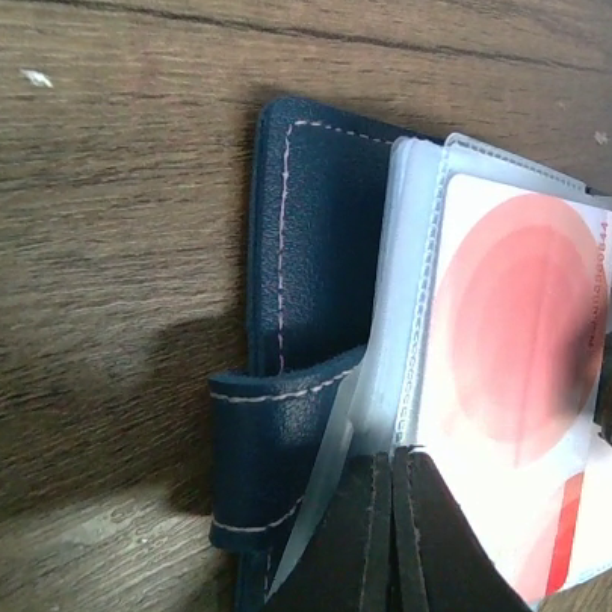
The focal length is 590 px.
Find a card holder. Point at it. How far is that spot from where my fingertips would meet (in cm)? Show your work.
Where the fingertips would meet: pixel (392, 490), depth ~ 9.5 cm
Card holder: pixel (319, 177), depth ~ 9.2 cm
Forward = object depth - fingertip depth = 9.2 - 9.5 = -0.3 cm
Right of the fingertips ~ -1.1 cm
Down from the fingertips ~ -5.0 cm
Total distance = sqrt(forward**2 + right**2 + down**2) = sqrt((-0.3)**2 + (-1.1)**2 + (-5.0)**2) = 5.1 cm
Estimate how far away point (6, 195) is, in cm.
6.5
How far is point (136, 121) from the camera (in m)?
0.076
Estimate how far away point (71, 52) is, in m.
0.070
